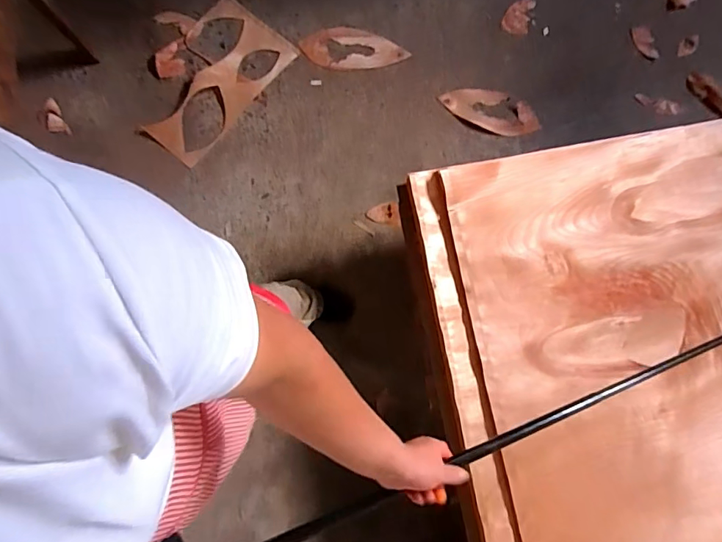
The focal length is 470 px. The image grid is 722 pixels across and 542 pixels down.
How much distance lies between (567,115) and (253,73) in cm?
101.2

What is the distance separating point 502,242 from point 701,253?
490 millimetres

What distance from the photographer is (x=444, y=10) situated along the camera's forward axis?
4.822ft

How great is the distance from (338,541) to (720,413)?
3.304 ft

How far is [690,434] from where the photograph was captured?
3.596 feet

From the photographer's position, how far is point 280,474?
1.307 meters

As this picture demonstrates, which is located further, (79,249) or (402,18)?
(402,18)

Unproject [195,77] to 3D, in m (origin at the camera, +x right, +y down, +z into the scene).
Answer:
(-0.503, -0.597, 1.410)

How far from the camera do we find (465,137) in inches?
57.58

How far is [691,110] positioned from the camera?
147.0cm

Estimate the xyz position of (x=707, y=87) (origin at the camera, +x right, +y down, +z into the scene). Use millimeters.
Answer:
(1141, -606, 1480)

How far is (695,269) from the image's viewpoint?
3.650ft

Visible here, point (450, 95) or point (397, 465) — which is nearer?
point (397, 465)

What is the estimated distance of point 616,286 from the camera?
110.0cm

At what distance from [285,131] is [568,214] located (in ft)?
2.802

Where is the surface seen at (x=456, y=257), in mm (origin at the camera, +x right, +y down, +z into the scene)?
(223, -37, 1093)

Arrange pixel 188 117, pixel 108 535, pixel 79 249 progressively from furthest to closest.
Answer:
pixel 188 117 > pixel 108 535 > pixel 79 249

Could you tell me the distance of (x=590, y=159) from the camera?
1.100 metres

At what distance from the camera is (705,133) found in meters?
1.125

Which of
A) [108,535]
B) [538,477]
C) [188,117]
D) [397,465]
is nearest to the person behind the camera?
[108,535]

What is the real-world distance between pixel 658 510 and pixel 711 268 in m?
0.564

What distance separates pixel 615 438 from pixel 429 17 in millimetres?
1308
